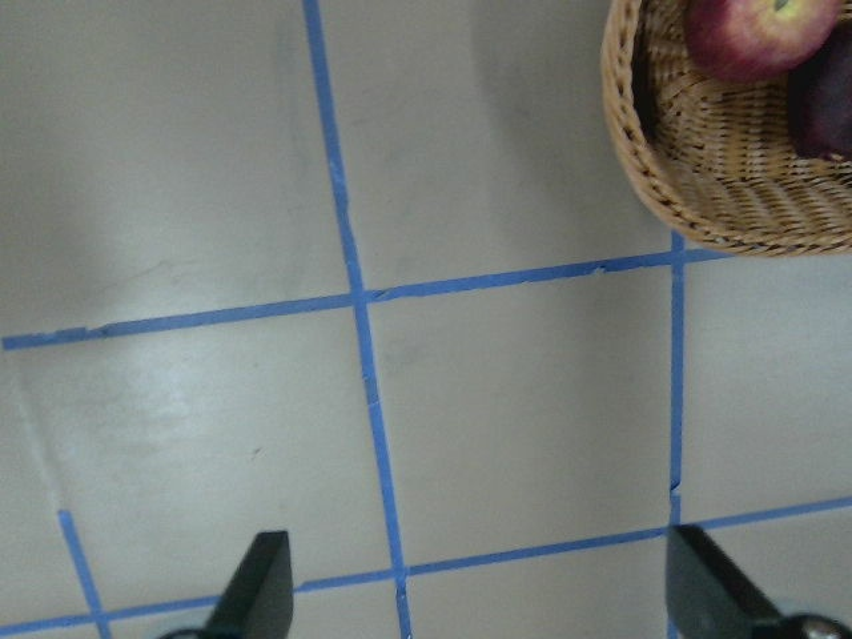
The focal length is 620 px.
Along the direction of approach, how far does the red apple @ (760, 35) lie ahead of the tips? approx. 21.0 centimetres
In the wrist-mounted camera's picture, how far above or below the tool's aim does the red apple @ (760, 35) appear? 19.6 centimetres up
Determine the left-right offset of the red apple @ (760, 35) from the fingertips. 17.4 centimetres right
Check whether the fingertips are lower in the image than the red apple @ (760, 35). yes
